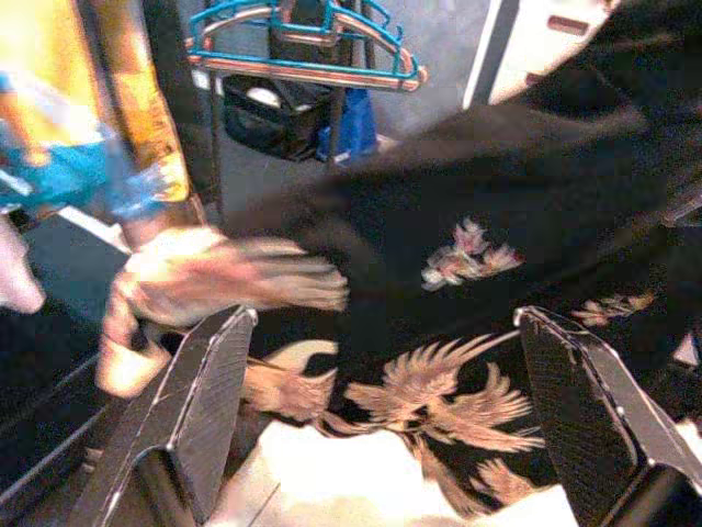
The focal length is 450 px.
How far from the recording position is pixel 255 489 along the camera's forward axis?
0.822 m

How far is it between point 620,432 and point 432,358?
10.66 inches

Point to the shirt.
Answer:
(473, 251)

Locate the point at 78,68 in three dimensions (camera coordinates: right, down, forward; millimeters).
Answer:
(-241, -168, 384)

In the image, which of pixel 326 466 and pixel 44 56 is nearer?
pixel 44 56

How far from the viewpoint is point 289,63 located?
2.002ft

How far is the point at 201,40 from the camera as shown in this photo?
574mm

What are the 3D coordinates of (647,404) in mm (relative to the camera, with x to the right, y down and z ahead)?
(44, 22, 67)

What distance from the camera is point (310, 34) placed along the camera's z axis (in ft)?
1.926

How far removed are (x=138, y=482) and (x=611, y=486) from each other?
74 millimetres

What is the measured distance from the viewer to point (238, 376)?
0.094 m

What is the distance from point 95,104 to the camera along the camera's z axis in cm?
40.7

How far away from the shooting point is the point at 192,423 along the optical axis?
7.3 cm

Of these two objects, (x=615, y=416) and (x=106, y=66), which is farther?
(x=106, y=66)

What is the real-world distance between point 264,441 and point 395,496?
274 mm

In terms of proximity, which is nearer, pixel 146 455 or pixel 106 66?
pixel 146 455

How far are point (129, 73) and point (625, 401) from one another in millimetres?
474

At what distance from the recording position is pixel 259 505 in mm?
802
